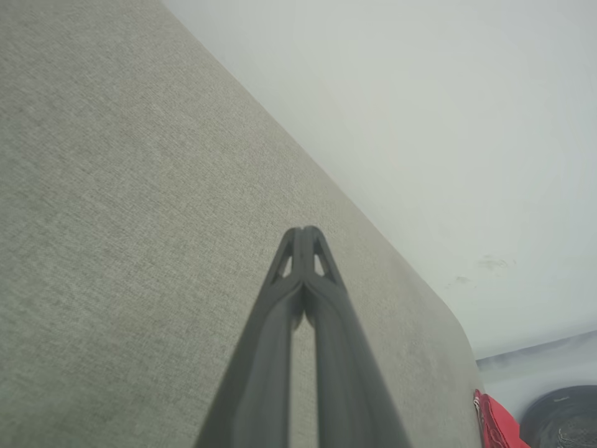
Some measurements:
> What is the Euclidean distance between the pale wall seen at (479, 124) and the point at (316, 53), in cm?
approx 35.1 cm
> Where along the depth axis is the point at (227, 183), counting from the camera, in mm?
It's about 278 mm away.
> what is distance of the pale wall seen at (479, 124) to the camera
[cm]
It's 58.3 cm away.
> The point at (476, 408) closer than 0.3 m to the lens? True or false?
false
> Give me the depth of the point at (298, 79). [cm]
57.4 cm, roughly.
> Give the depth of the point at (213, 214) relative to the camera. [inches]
Roughly 9.8 in.
